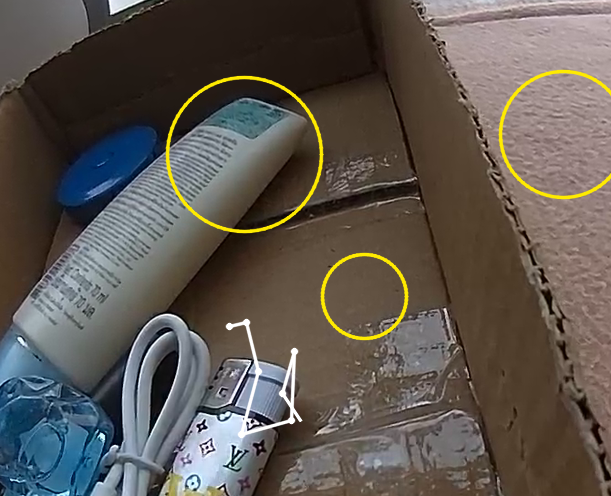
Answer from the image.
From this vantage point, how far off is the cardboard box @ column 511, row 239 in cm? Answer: 7.9 cm
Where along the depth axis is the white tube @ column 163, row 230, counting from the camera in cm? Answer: 16.2 cm
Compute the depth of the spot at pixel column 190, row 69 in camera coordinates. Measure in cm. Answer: 22.8 cm
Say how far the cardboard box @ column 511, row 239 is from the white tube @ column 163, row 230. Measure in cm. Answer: 11.0 cm
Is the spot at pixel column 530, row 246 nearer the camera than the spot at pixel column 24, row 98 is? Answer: yes
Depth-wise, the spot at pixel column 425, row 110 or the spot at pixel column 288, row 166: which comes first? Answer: the spot at pixel column 425, row 110
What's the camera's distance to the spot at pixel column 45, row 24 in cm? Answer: 34.2 cm
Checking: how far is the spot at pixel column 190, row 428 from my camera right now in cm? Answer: 12.7 cm
